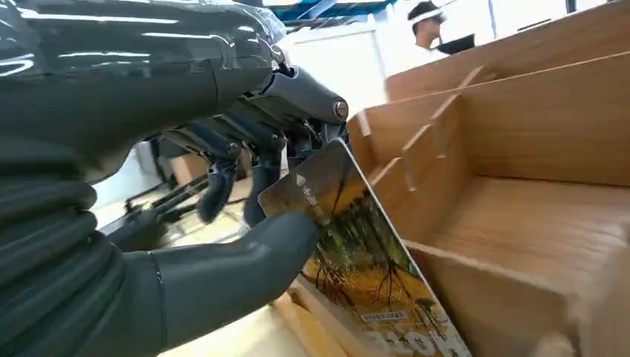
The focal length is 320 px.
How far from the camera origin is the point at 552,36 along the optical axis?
0.646ft

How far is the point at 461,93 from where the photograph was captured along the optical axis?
22.6 cm

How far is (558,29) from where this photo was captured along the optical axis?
193 millimetres

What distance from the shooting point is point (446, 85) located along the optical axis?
257mm

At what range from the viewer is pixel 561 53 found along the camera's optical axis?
198 millimetres

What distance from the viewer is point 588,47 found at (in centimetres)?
18.7

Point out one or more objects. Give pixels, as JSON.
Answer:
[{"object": "yellow-brown picture card", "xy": [356, 260]}, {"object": "wooden card box", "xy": [520, 193]}]

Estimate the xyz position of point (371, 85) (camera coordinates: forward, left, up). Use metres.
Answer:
(0.618, -0.098, 0.183)

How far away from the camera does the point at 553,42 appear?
0.198 meters

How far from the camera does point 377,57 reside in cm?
63.6

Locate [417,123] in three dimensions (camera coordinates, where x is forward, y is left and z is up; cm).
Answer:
(25.7, -7.8, 4.6)
